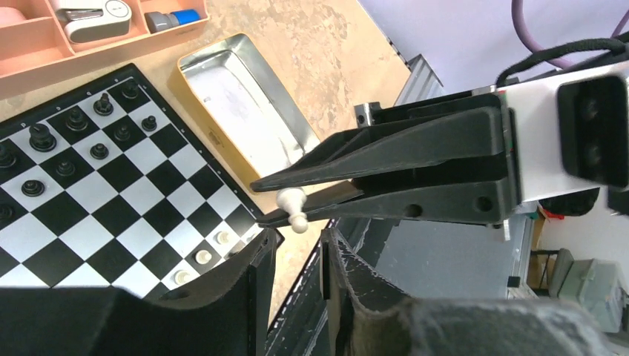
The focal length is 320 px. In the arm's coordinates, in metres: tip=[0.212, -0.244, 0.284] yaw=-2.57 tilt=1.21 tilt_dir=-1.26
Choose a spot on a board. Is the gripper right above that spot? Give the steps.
Board: at (149, 205)
Going straight down, the gripper lands at: (295, 236)
Offset right in the image: about -0.038 m
Offset up in the image: about 0.055 m
Image right, in the arm's axes = (cos(yaw), sin(yaw)) = (cos(-2.57), sin(-2.57)) = (-0.841, -0.541)
Image up, in the arm's axes = (-sin(yaw), cos(yaw)) = (0.541, -0.841)
Move = offset right * image right + offset up * image up = -0.038 * (-0.841, -0.541) + 0.055 * (0.541, -0.841) = (0.062, -0.026) m
New position = tip + move = (0.212, -0.244) + (0.062, -0.026) = (0.274, -0.270) m
Distance to move = sqrt(0.062^2 + (-0.026)^2) = 0.067 m
Lined up (within 0.02 m)? 0.067 >= 0.02, so no
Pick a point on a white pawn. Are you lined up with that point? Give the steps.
White pawn: at (291, 196)
Going straight down, the gripper lands at: (295, 236)
Offset right in the image: about -0.001 m
Offset up in the image: about 0.021 m
Image right, in the arm's axes = (cos(yaw), sin(yaw)) = (cos(-2.57), sin(-2.57)) = (-0.841, -0.541)
Image up, in the arm's axes = (-sin(yaw), cos(yaw)) = (0.541, -0.841)
Move = offset right * image right + offset up * image up = -0.001 * (-0.841, -0.541) + 0.021 * (0.541, -0.841) = (0.012, -0.017) m
New position = tip + move = (0.212, -0.244) + (0.012, -0.017) = (0.224, -0.261) m
Distance to move = sqrt(0.012^2 + (-0.017)^2) = 0.021 m
Lined up (within 0.02 m)? 0.021 >= 0.02, so no
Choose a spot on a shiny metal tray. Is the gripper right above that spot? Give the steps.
Shiny metal tray: at (232, 79)
Going straight down, the gripper lands at: (295, 236)
Offset right in the image: about 0.039 m, ignoring height (the point only appears left of the landing spot because of the viewpoint)
Offset up in the image: about 0.248 m
Image right, in the arm's axes = (cos(yaw), sin(yaw)) = (cos(-2.57), sin(-2.57)) = (-0.841, -0.541)
Image up, in the arm's axes = (-sin(yaw), cos(yaw)) = (0.541, -0.841)
Move = offset right * image right + offset up * image up = 0.039 * (-0.841, -0.541) + 0.248 * (0.541, -0.841) = (0.101, -0.230) m
New position = tip + move = (0.212, -0.244) + (0.101, -0.230) = (0.313, -0.474) m
Distance to move = sqrt(0.101^2 + (-0.230)^2) = 0.251 m
Lined up (within 0.02 m)? 0.251 >= 0.02, so no
